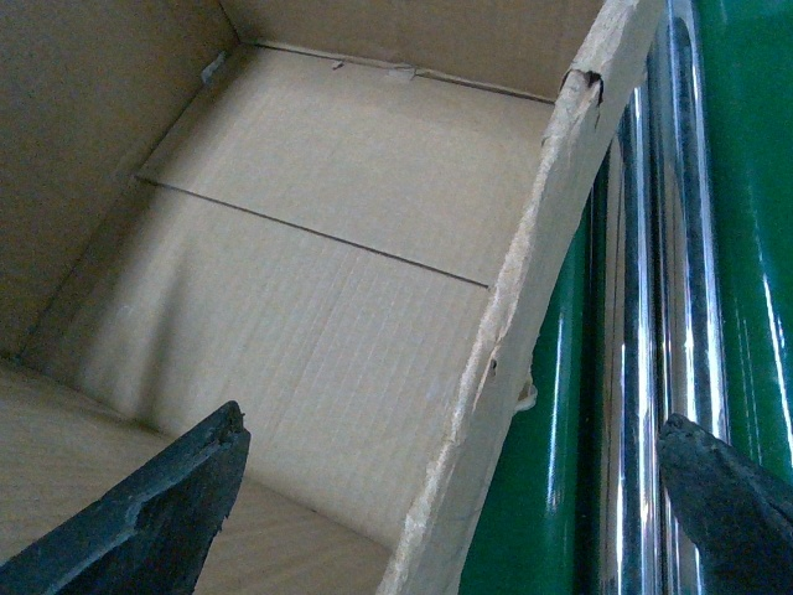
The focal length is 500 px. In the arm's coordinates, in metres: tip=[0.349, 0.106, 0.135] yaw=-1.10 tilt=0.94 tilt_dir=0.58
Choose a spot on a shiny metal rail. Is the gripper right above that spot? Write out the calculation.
Shiny metal rail: pixel (644, 311)
Spot straight below the gripper: (448, 420)
Error right in the picture ~ 0.107 m
Error up in the picture ~ 0.099 m
Picture right, in the arm's axes = (cos(yaw), sin(yaw)) = (cos(-1.10), sin(-1.10)) = (0.454, -0.891)
Picture up, in the arm's axes = (-sin(yaw), cos(yaw)) = (0.891, 0.454)
Move = error right * picture right + error up * picture up = 0.107 * (0.454, -0.891) + 0.099 * (0.891, 0.454) = (0.137, -0.050) m
New position = tip + move = (0.349, 0.106) + (0.137, -0.050) = (0.486, 0.056) m
Length of the move = sqrt(0.137**2 + (-0.050)**2) = 0.146 m
Lined up (within 0.02 m)? 0.146 >= 0.02, so no
